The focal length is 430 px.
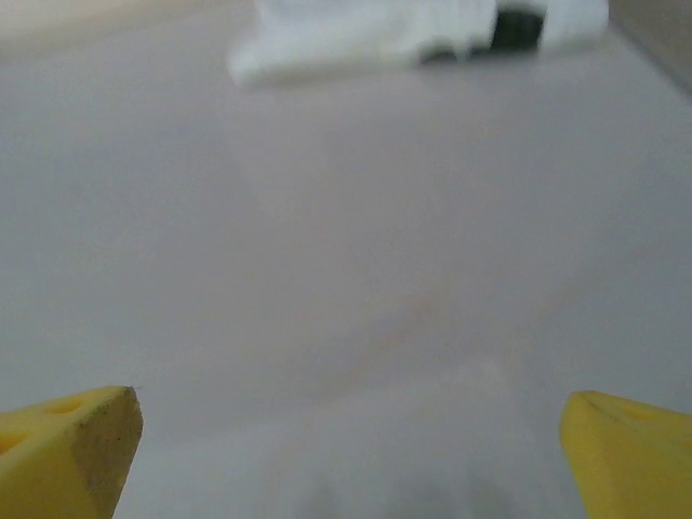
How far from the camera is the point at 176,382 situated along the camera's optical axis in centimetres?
21.5

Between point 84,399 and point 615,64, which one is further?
point 615,64

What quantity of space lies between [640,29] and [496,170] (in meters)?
0.17

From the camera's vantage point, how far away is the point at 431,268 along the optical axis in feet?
0.75

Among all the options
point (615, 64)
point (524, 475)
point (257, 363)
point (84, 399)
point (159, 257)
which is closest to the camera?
point (84, 399)

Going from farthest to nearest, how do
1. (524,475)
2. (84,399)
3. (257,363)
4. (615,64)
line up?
1. (615,64)
2. (257,363)
3. (524,475)
4. (84,399)

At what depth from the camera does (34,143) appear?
1.103 feet

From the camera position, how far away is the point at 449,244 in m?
0.23

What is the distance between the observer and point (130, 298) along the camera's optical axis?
0.807 feet

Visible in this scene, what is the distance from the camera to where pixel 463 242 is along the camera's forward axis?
234mm

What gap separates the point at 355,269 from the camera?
9.23 inches

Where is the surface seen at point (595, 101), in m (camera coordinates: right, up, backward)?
(0.163, 0.103, -0.273)

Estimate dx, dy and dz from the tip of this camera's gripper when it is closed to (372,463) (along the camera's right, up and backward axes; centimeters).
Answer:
(1.1, -5.5, -8.9)

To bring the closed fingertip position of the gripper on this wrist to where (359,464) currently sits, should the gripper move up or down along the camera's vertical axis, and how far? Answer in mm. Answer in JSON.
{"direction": "down", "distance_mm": 55}

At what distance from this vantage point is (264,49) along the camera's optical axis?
1.041 feet

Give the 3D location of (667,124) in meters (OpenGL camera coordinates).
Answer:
(0.196, 0.082, -0.255)

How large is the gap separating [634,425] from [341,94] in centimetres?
28.6

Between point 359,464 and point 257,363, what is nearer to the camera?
point 359,464

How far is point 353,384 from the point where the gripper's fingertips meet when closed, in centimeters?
11.1

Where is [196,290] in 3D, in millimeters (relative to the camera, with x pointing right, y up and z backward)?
(-84, -18, -242)

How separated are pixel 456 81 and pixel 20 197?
327 millimetres

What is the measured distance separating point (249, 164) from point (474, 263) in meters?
0.16

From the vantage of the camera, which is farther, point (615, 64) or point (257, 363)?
point (615, 64)

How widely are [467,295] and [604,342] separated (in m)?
0.07

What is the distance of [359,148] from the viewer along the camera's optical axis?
0.922ft

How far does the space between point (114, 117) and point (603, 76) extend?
0.36 metres

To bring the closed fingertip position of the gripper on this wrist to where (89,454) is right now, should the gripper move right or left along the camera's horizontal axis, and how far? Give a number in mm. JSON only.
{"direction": "left", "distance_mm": 49}
